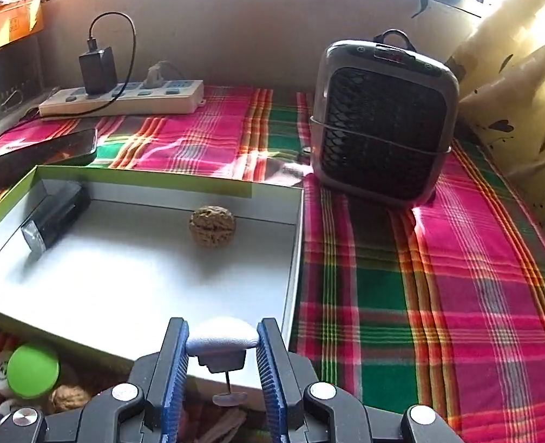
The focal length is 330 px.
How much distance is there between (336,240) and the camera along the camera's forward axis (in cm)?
25.2

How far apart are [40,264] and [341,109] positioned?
26.0cm

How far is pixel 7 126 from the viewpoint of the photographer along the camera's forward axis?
0.41m

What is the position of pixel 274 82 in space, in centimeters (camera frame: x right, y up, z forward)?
(1.0, 23.0, 51.9)

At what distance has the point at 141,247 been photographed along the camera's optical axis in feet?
0.74

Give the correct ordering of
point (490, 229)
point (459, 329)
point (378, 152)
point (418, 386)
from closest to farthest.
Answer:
1. point (418, 386)
2. point (459, 329)
3. point (378, 152)
4. point (490, 229)

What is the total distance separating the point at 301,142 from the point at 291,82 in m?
0.20

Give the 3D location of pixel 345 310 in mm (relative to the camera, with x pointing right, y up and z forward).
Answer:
(48, -55, 205)

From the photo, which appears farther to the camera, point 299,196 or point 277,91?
point 277,91

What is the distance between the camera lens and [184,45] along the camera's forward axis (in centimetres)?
49.6

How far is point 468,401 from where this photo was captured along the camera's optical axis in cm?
15.8

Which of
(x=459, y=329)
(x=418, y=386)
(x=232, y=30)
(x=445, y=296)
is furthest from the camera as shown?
(x=232, y=30)

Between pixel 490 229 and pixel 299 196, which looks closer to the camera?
pixel 299 196

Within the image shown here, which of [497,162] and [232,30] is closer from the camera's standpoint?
[497,162]

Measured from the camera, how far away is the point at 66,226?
230 millimetres

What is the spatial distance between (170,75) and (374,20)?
0.32 metres

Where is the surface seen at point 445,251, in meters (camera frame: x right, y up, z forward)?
(0.147, -0.022, 0.254)

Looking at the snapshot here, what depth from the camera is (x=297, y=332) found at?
190mm

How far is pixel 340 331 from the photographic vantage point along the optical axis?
19.3cm

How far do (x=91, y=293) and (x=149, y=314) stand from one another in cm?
4.6

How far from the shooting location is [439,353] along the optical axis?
0.18m

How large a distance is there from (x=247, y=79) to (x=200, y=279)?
1.361 feet

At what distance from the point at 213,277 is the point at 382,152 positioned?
6.36 inches
